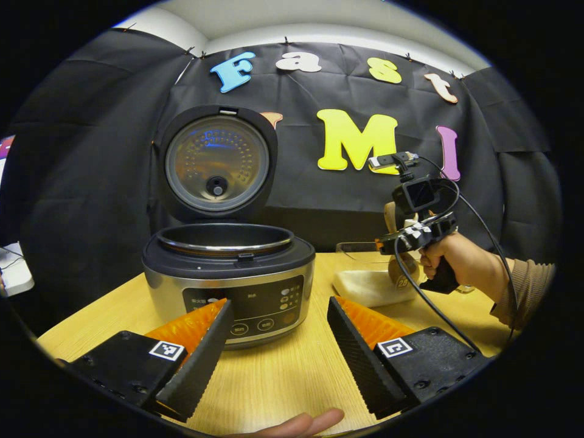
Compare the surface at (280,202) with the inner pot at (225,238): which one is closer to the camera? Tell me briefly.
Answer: It looks like the inner pot at (225,238) is nearer.
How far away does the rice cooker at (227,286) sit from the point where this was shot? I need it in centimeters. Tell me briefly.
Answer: Looks like 14 centimeters.
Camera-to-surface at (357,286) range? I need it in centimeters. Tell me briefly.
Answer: Its depth is about 31 centimeters.
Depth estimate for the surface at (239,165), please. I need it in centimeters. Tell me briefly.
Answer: The depth is 33 centimeters.
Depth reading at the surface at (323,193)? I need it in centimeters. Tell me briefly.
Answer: Estimated at 64 centimeters.
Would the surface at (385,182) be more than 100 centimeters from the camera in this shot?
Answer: No
